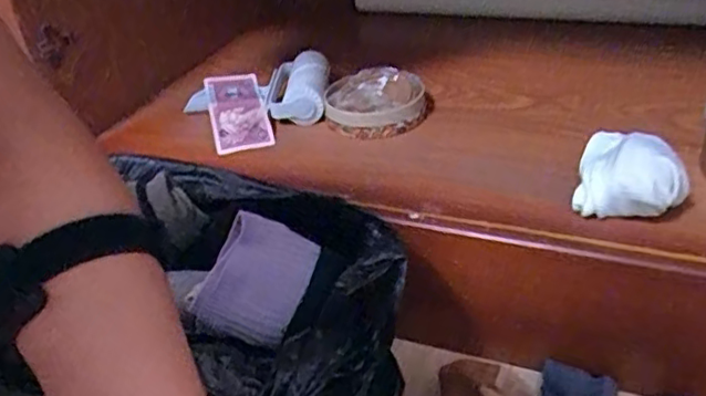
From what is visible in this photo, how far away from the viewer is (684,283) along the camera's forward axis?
18.99 inches

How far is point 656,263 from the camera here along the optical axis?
0.484 m

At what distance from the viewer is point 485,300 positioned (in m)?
0.558

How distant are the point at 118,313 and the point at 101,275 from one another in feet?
0.063

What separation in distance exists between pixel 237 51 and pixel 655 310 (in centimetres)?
52.9

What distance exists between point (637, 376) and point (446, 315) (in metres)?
0.158

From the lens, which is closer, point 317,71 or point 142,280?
point 142,280

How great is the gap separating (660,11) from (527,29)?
18.3cm

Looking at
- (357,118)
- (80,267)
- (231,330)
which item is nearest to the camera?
(80,267)

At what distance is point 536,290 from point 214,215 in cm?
26.9

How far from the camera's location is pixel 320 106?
0.669m

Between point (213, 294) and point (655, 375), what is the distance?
0.348 m

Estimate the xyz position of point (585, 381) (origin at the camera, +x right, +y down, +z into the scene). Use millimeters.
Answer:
(187, 147, 542)

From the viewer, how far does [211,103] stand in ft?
2.261

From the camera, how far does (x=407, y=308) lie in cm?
59.4

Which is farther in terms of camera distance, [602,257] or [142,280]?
[602,257]

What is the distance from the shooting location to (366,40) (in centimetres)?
106.8

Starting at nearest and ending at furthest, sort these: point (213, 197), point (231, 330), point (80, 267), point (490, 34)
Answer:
point (80, 267) < point (231, 330) < point (213, 197) < point (490, 34)

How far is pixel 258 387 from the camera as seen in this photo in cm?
39.4

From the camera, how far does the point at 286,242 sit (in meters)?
0.497

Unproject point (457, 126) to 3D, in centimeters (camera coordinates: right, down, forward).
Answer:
(10.8, -7.3, 69.4)

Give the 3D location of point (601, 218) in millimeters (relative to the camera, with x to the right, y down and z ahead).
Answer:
(192, 16, 522)

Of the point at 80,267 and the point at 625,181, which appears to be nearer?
the point at 80,267
